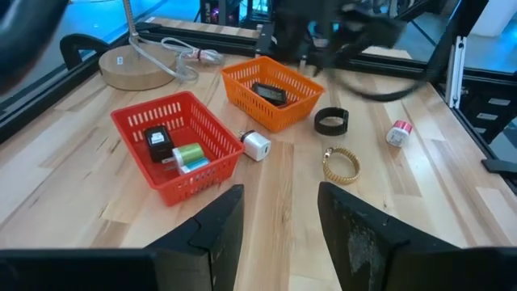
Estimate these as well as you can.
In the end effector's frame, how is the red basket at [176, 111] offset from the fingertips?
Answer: 13.6 centimeters to the left / 2.7 centimeters down / 28.8 centimeters forward
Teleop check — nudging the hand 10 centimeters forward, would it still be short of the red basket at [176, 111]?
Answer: yep
